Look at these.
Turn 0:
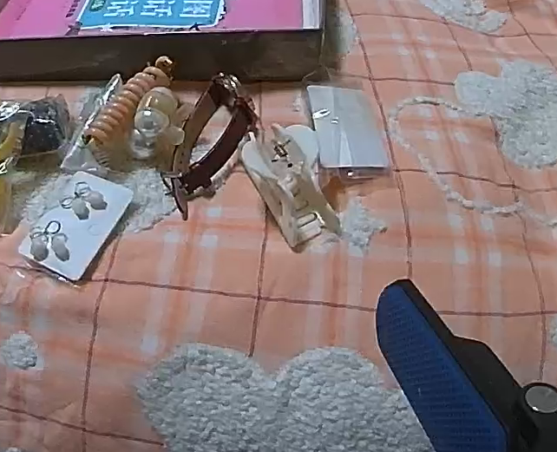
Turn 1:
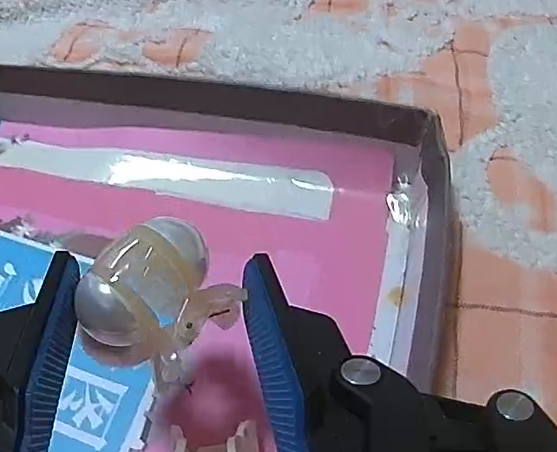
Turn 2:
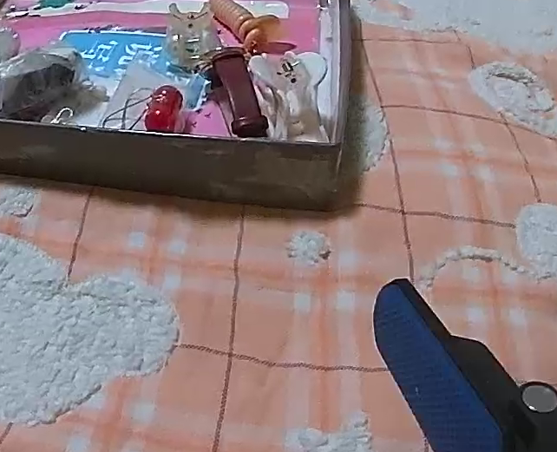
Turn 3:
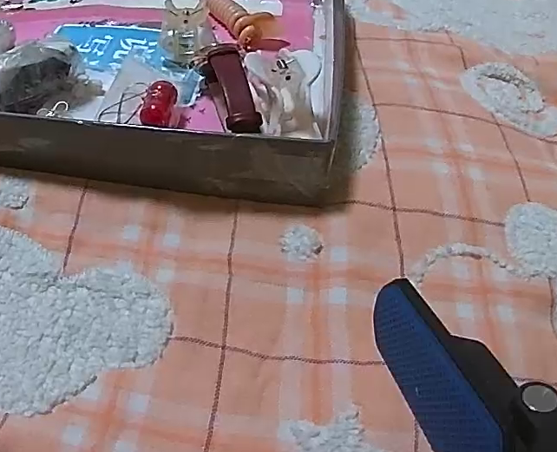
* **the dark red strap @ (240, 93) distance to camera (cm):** 26.1
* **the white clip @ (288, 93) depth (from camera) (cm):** 25.9
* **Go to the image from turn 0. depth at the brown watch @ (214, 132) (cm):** 32.6
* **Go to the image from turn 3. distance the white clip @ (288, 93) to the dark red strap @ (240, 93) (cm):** 2.4
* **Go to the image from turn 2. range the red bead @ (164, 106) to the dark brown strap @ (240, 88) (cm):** 4.2
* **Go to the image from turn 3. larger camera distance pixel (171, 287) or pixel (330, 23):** pixel (330, 23)
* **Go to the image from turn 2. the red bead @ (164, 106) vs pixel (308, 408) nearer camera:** pixel (308, 408)
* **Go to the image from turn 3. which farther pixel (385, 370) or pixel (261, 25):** pixel (261, 25)
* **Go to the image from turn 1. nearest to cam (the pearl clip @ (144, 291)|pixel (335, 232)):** pearl clip @ (144, 291)
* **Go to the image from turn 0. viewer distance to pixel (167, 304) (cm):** 25.5
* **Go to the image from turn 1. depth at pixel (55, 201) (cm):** 22.4
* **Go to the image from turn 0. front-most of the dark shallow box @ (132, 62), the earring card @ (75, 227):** earring card
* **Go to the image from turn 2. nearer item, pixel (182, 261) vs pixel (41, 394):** pixel (41, 394)
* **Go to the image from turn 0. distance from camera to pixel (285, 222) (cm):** 27.8
